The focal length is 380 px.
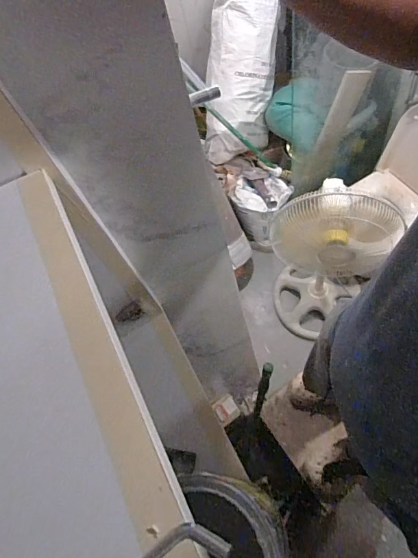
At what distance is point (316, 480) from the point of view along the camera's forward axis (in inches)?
48.45

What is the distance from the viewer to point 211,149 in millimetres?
1810

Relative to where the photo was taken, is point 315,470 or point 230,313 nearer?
point 315,470

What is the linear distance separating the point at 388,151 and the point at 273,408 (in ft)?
3.788

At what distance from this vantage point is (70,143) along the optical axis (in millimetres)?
415

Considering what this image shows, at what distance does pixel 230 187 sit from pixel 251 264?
1.321 feet

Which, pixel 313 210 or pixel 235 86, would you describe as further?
pixel 235 86

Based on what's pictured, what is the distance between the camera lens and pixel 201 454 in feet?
2.051

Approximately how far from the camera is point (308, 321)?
1.795 metres

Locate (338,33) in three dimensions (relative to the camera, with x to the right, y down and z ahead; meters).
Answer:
(0.132, -0.250, 0.334)

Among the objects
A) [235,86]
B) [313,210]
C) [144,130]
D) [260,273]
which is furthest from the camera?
[260,273]

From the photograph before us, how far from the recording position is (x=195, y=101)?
50.2 centimetres

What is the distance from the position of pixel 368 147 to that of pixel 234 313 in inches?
41.45

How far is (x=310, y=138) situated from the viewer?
5.521ft

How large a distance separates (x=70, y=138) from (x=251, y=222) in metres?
1.566

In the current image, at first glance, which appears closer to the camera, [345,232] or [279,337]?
[345,232]

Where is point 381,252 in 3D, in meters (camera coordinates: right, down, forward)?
(0.554, -0.095, 1.146)

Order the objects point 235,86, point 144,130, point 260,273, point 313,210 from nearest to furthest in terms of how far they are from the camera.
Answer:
point 144,130 → point 313,210 → point 235,86 → point 260,273

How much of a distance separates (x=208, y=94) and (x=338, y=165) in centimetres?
150.3

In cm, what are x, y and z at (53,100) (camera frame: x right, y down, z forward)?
(-14.6, -17.7, 36.8)

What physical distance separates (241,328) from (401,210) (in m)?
0.867

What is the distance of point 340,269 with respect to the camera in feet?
4.154

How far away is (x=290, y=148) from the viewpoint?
1.715m
